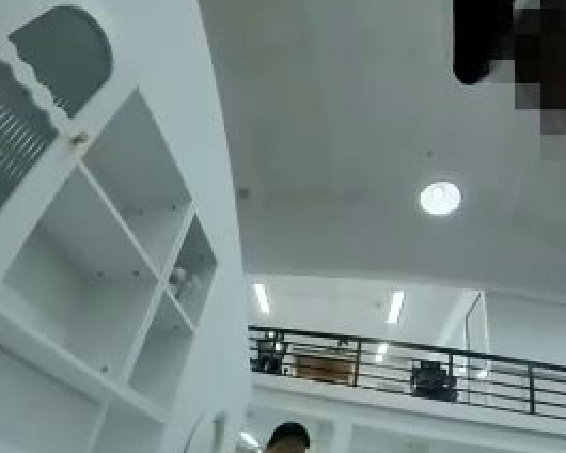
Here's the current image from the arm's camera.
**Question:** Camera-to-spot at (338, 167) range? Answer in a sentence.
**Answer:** The z-distance from the camera to the spot at (338, 167) is 6.22 metres.

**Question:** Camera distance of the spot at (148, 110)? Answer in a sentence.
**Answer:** In this image, the depth of the spot at (148, 110) is roughly 0.84 metres.

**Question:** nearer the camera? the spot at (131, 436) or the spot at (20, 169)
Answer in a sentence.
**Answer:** Between the spot at (131, 436) and the spot at (20, 169), the one more in the foreground is the spot at (20, 169).

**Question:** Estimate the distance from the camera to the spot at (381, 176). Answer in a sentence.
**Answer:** From the viewpoint of this photo, the spot at (381, 176) is 6.19 metres away.

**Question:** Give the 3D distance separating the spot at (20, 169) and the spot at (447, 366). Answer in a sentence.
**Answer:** distance from the spot at (20, 169) to the spot at (447, 366) is roughly 6.22 metres

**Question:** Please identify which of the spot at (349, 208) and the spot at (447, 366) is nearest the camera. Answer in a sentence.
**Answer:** Checking the spot at (349, 208) against the spot at (447, 366), the one with less depth is the spot at (447, 366).

